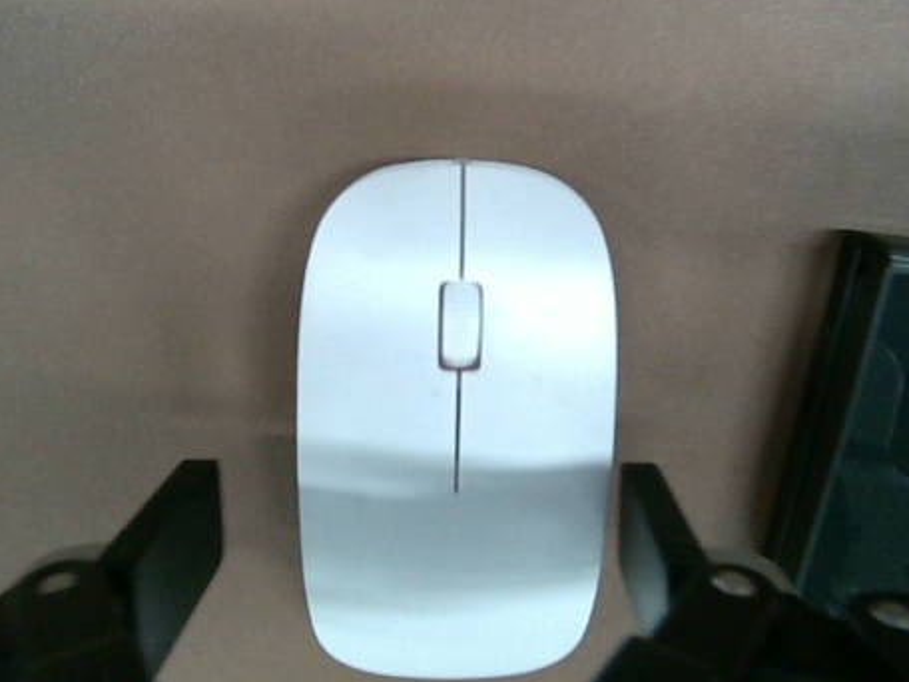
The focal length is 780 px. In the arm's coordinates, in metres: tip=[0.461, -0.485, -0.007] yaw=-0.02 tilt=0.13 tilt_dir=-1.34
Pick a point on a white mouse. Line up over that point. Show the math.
White mouse: at (459, 423)
Where the gripper would land: (420, 522)
Error right in the image ≈ 0.008 m
Error up in the image ≈ 0.035 m
Image right, in the arm's axes = (cos(yaw), sin(yaw)) = (cos(-0.02), sin(-0.02)) = (1.000, -0.020)
Image up, in the arm's axes = (-sin(yaw), cos(yaw)) = (0.020, 1.000)
Move = error right × image right + error up × image up = 0.008 × (1.000, -0.020) + 0.035 × (0.020, 1.000) = (0.009, 0.035) m
Goal = tip + move = (0.461, -0.485) + (0.009, 0.035) = (0.470, -0.450) m
Length of the move = √(0.009² + 0.035²) = 0.036 m
Lined up already (within 0.02 m)? 0.036 ≥ 0.02, so no
